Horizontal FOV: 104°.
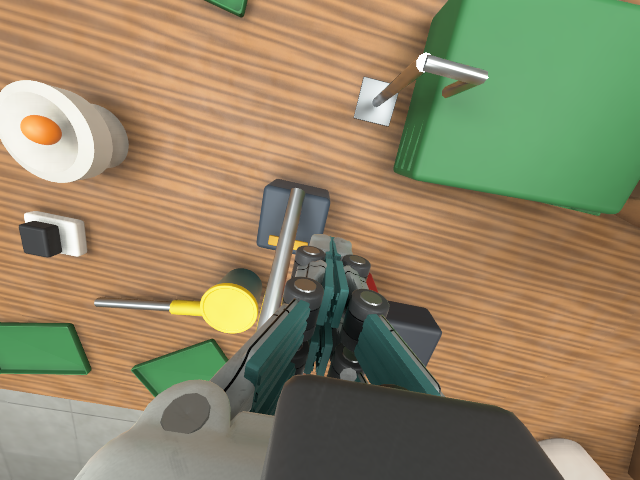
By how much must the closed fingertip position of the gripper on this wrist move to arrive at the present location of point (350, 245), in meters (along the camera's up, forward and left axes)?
(0.022, 0.000, -0.016)

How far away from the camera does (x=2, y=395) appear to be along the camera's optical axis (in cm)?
172.2

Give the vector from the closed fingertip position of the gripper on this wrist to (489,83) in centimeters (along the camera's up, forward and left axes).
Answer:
(20.8, 14.4, -19.6)

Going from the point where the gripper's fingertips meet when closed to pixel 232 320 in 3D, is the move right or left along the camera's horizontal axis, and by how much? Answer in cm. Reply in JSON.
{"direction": "left", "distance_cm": 15.8}

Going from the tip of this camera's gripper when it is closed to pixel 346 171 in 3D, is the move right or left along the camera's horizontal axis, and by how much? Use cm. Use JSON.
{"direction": "right", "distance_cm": 4.4}

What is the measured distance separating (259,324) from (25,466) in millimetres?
3343

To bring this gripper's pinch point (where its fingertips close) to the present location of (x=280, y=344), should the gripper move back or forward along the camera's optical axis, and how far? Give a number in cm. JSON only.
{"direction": "back", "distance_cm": 8.0}

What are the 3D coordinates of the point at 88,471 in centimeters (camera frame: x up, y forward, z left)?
(-3.2, 3.5, 3.2)

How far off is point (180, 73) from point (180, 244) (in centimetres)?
28.9

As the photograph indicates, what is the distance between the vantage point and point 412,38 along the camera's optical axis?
36.7 cm

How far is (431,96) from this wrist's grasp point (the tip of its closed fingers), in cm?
29.5

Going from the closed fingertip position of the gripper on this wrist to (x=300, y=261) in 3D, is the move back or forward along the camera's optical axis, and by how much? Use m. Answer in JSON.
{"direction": "back", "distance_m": 0.027}

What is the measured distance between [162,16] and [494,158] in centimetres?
50.4

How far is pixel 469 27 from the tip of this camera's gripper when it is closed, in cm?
32.9

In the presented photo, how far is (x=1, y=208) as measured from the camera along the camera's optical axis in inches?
18.21

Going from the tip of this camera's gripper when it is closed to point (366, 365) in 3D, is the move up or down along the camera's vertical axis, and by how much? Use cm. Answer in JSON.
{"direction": "down", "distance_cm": 1.7}

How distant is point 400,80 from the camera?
0.253m

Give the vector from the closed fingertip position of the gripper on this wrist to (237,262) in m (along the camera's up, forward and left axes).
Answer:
(-0.020, 0.349, 0.167)

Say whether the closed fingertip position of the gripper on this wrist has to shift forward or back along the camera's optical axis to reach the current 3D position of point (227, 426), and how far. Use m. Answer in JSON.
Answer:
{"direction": "back", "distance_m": 0.103}

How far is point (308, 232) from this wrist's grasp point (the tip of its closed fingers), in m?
0.235
